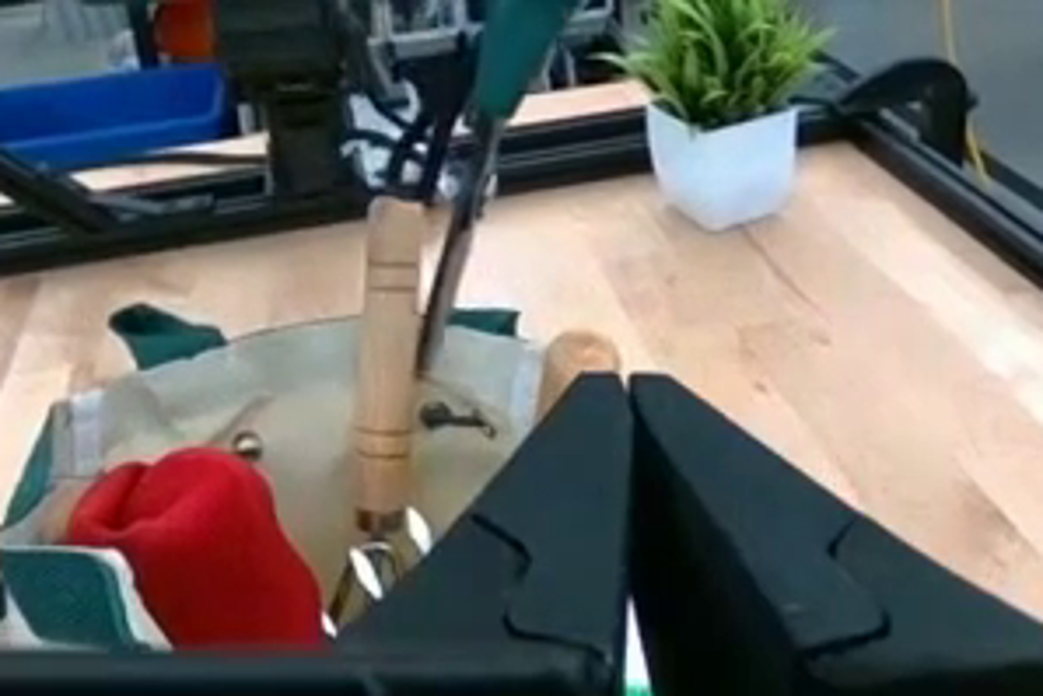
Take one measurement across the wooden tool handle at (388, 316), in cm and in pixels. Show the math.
Physical span ≈ 9.7 cm
Edges: (379, 530), (394, 202)
Span in pixels = √((394 − 379)² + (530 − 202)²) = 328 px
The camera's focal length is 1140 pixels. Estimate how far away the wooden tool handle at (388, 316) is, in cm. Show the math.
Distance from the camera = focal length × physical span / span in pixels = 1140 × 9.7 / 328 = 33.7 cm
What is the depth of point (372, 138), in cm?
74.5
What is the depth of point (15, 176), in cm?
69.5
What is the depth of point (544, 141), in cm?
78.6
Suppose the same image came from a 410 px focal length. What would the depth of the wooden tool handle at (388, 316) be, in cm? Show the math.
Distance from the camera = focal length × physical span / span in pixels = 410 × 9.7 / 328 = 12.1 cm
